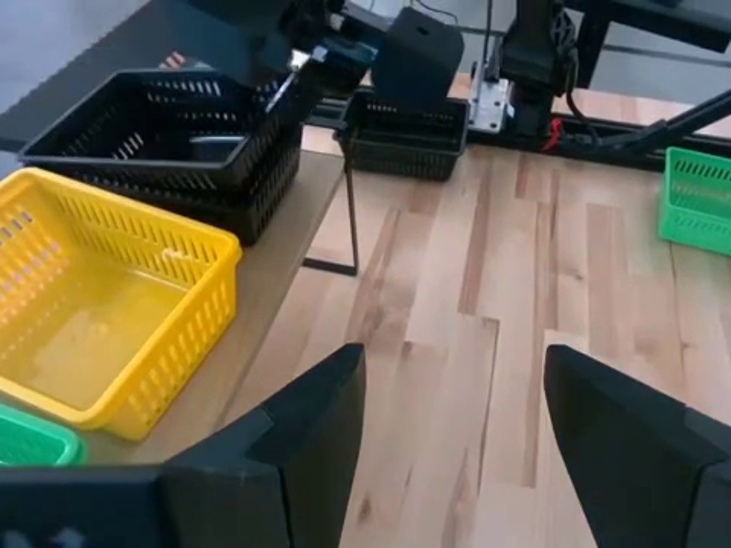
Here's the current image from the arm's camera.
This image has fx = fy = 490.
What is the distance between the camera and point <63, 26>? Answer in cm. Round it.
Around 273 centimetres.
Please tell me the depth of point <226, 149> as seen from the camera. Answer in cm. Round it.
Around 39 centimetres.
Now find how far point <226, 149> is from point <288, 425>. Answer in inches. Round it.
Around 14 inches.
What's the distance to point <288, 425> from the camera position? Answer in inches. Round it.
Around 3 inches.
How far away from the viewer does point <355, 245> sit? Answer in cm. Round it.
Around 52 centimetres.
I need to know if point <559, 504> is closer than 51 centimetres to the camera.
Yes.
